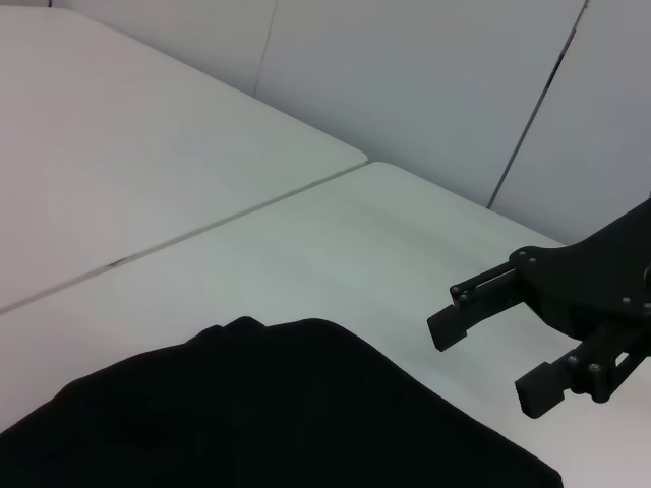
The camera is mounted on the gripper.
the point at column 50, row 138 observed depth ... 58.6 cm
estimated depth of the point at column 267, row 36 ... 88.9 cm
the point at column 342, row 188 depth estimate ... 70.5 cm
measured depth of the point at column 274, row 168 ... 69.4 cm
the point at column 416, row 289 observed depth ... 55.2 cm
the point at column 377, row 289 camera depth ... 53.1 cm
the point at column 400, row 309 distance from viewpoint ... 51.2 cm
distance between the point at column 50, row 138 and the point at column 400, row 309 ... 36.1 cm
